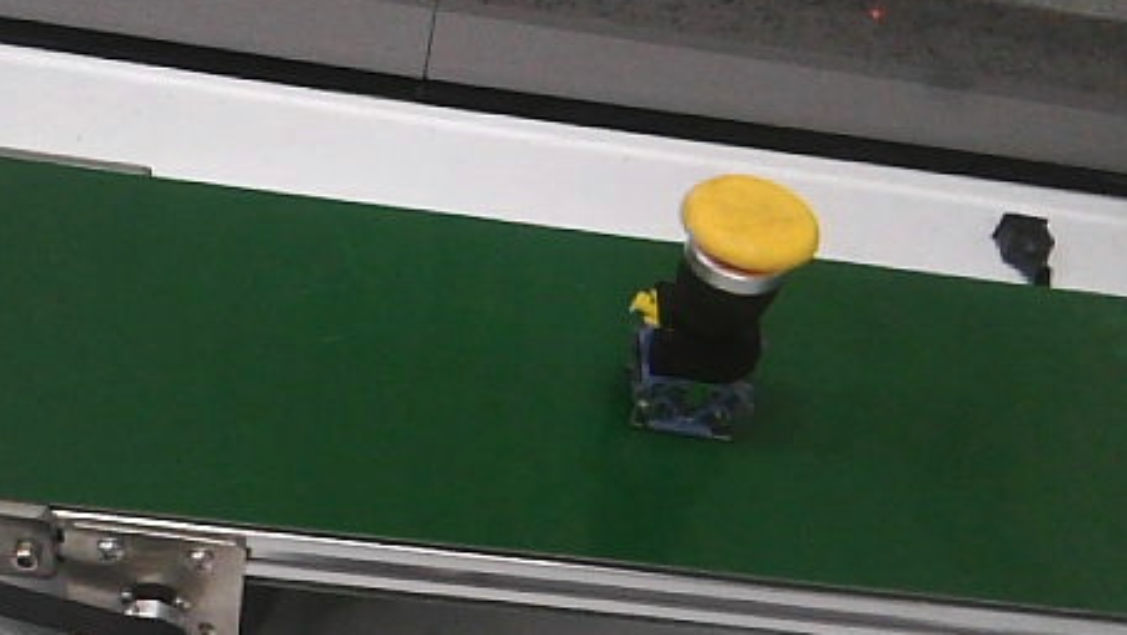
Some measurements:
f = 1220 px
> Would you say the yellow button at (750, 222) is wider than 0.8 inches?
Yes.
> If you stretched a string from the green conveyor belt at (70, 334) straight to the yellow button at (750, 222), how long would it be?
7.9 inches.
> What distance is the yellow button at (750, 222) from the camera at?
13.1 inches.
